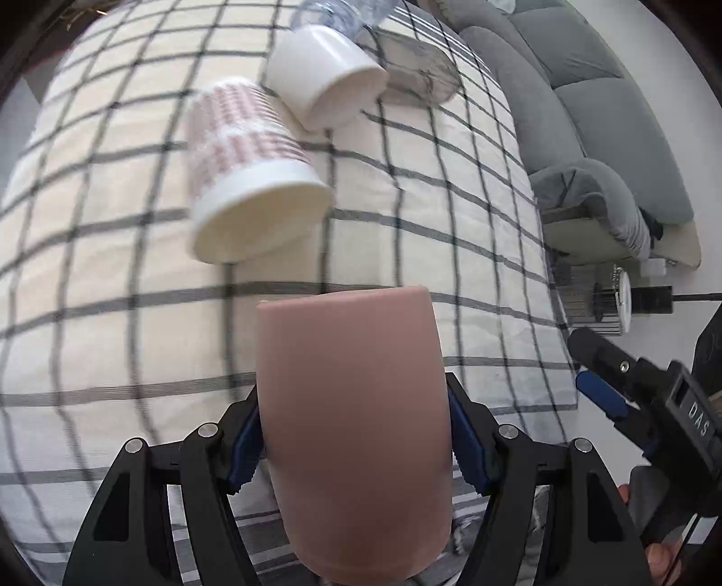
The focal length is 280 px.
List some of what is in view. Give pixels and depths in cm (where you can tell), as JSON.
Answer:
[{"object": "plain pink cup", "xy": [352, 419], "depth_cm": 7.8}, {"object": "grey sofa", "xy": [587, 90]}, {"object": "white cup", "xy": [325, 72], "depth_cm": 11.4}, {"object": "patterned paper cup", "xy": [248, 176], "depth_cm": 8.9}]

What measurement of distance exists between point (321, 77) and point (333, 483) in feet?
0.623

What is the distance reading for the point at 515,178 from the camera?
278mm

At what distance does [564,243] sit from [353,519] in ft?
2.873

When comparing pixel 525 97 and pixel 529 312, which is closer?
pixel 529 312

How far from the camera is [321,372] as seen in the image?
0.080 m

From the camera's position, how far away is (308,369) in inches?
3.15

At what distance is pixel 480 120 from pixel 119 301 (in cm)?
39.1

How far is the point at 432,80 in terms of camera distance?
0.625ft

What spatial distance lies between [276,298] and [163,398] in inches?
3.67

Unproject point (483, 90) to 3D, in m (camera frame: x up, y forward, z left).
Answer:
(0.302, 0.271, -0.177)

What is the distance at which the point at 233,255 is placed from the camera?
139mm

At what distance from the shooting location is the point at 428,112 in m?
0.220

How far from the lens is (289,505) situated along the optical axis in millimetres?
80

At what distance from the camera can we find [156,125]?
0.119m

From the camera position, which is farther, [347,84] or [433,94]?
[433,94]

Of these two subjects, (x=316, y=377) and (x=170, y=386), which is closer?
(x=316, y=377)

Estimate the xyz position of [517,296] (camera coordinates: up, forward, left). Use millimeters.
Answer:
(9, 260, -170)
